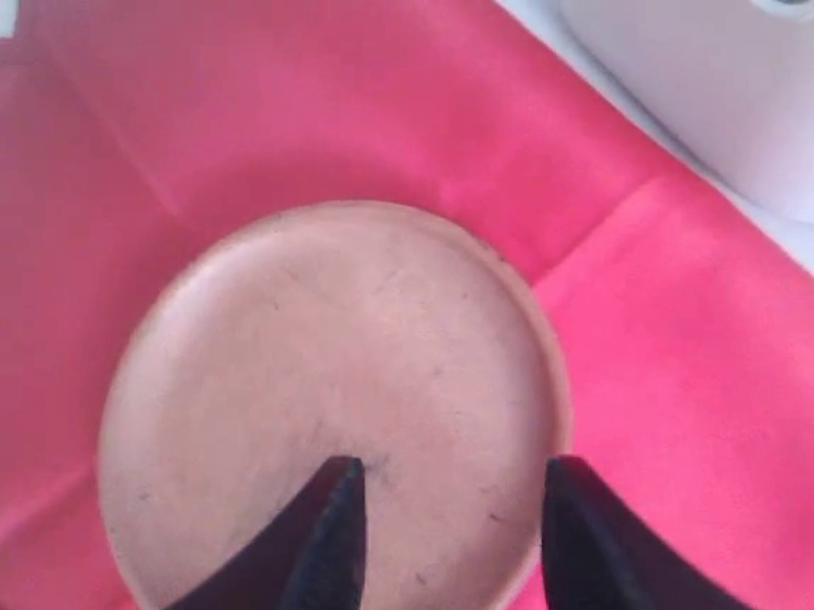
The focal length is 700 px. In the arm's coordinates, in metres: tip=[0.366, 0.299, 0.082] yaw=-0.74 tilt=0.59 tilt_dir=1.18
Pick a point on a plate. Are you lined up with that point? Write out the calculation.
Plate: pixel (312, 397)
Going straight down, the gripper lands at: (517, 484)
Offset right in the picture ≈ -0.067 m
Offset up in the picture ≈ 0.026 m
Picture right, in the arm's axes = (cos(yaw), sin(yaw)) = (cos(-0.74), sin(-0.74)) = (0.738, -0.674)
Picture up, in the arm's axes = (-sin(yaw), cos(yaw)) = (0.674, 0.738)
Move = offset right * picture right + offset up * picture up = -0.067 * (0.738, -0.674) + 0.026 * (0.674, 0.738) = (-0.032, 0.064) m
New position = tip + move = (0.366, 0.299) + (-0.032, 0.064) = (0.334, 0.363) m
Length of the move = sqrt((-0.032)^2 + 0.064^2) = 0.072 m
Lined up (within 0.02 m)? 0.072 >= 0.02, so no
